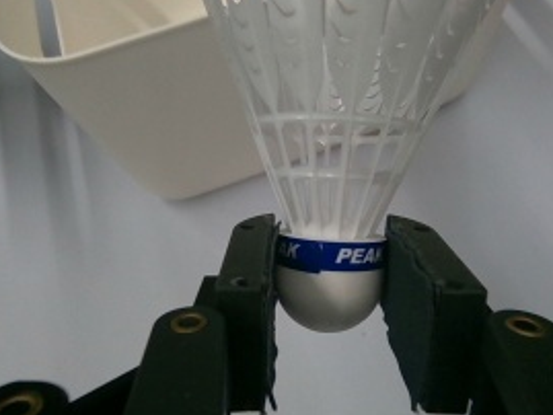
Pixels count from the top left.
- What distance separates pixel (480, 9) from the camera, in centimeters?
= 7.5
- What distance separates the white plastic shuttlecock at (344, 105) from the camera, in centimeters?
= 7.8
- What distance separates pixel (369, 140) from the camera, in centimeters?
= 8.1
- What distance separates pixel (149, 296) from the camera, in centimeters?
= 28.2
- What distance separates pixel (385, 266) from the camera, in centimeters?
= 9.3
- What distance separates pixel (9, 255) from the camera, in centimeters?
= 30.7
